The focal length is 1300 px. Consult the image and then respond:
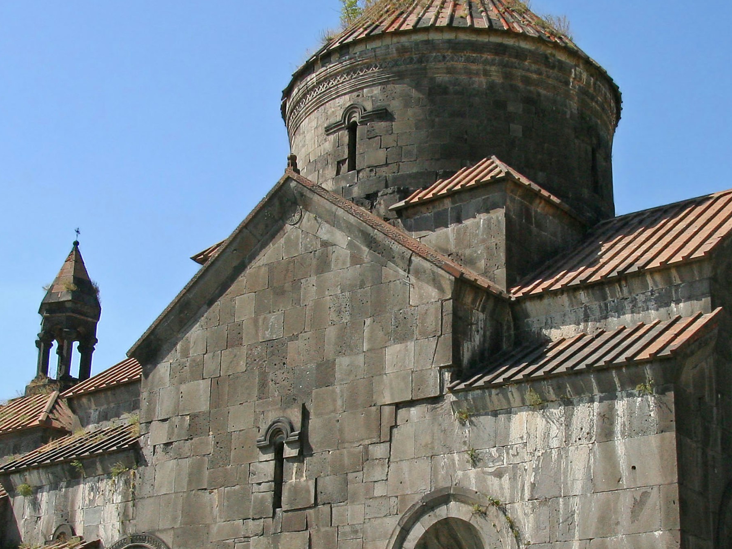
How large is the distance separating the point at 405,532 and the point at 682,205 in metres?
4.83

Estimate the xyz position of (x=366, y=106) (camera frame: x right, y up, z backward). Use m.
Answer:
(0.02, 2.05, -16.21)

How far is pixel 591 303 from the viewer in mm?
12737

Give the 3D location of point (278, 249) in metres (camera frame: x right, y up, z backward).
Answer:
(-0.93, 0.26, -14.18)

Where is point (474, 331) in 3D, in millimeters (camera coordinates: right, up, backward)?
(1062, -553, -12699)

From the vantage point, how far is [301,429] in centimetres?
1316

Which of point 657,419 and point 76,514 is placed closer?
point 657,419

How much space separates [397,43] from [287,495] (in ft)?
19.8

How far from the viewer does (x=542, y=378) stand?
11567 mm

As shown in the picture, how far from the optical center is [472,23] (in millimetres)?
16065

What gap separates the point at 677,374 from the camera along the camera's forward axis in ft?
35.7

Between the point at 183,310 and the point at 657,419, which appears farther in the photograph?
the point at 183,310

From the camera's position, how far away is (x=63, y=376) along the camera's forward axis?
2337cm

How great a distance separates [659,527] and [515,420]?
180 cm

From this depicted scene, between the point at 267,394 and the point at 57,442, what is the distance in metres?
4.19

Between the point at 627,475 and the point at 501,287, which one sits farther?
the point at 501,287

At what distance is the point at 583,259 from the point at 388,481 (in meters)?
3.16

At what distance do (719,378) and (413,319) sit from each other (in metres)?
2.97

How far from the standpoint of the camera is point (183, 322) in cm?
1469

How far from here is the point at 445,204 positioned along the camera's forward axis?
1431 cm

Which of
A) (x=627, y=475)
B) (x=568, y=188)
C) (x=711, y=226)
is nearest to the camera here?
(x=627, y=475)

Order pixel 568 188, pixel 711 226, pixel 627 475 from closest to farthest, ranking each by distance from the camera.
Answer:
pixel 627 475
pixel 711 226
pixel 568 188

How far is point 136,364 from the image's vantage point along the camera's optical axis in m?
18.1
